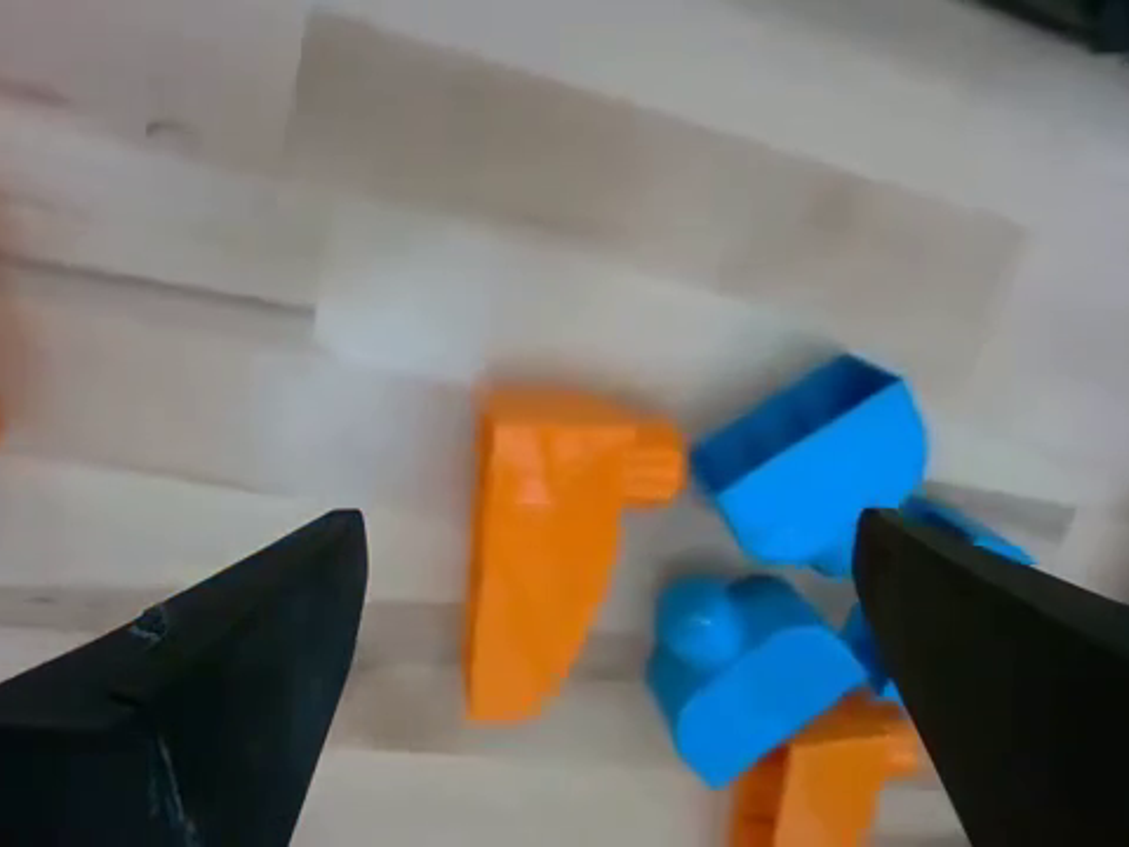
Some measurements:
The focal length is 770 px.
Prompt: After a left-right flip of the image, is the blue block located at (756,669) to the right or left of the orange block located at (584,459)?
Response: Left.

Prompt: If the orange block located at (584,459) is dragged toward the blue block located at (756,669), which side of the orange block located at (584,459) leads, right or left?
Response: Right.

